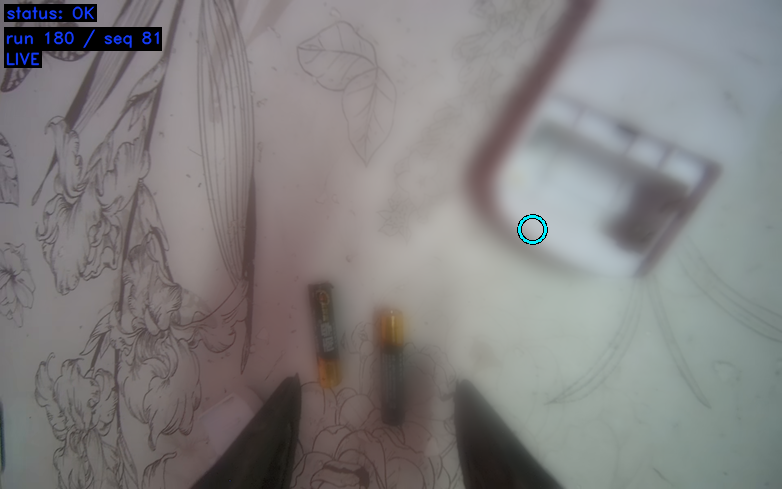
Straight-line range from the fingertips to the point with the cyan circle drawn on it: 3.0 inches.
